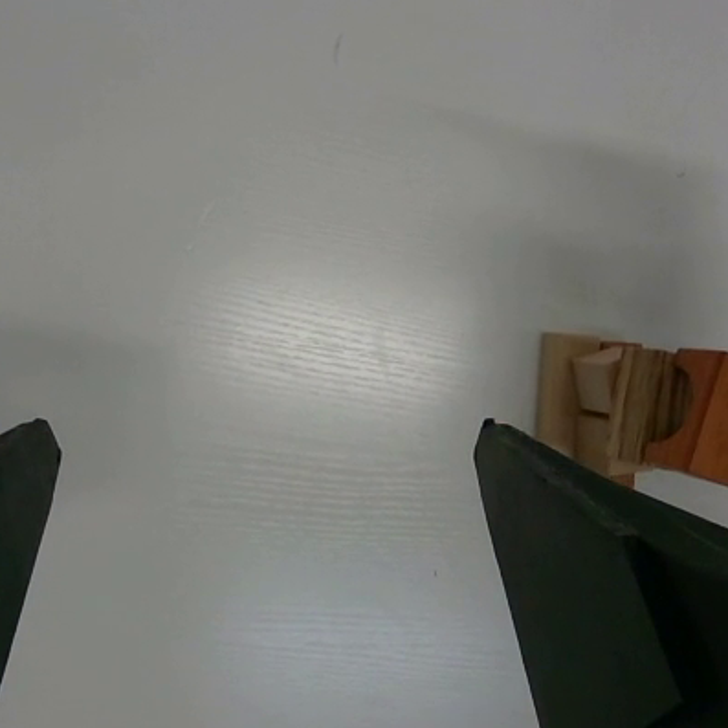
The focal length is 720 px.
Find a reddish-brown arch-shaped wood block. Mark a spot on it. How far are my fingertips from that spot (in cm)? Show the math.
Where the fingertips would meet: pixel (262, 437), depth ≈ 14.9 cm
Reddish-brown arch-shaped wood block: pixel (710, 446), depth ≈ 33.2 cm
Forward = object depth - fingertip depth = 33.2 - 14.9 = 18.3 cm
Right of the fingertips ≈ 20.0 cm
Down from the fingertips ≈ 2.8 cm
Distance = √(forward² + right² + down²) = √(18.3² + 20.0² + 2.8²) = 27.3 cm
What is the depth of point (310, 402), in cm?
38.9
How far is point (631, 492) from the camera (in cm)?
10.1
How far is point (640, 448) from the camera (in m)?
0.364
